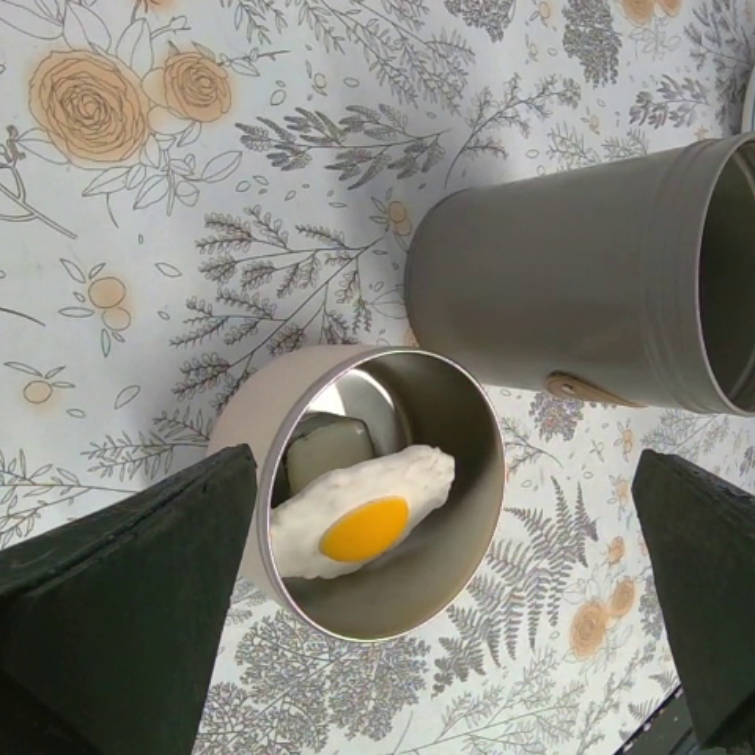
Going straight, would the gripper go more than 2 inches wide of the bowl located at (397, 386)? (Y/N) Y
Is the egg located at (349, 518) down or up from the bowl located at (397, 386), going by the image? down
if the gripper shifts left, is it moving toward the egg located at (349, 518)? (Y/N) Y
